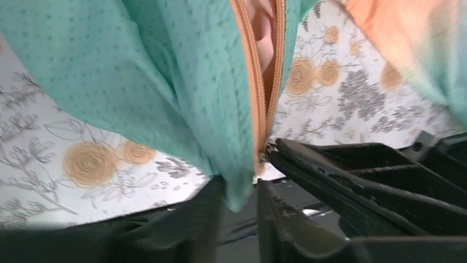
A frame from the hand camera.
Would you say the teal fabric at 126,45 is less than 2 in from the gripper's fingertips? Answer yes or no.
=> No
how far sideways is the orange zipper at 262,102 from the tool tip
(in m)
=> Estimate: 0.011 m right.
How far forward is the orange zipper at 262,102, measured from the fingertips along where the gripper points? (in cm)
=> Around 2.3 cm forward.
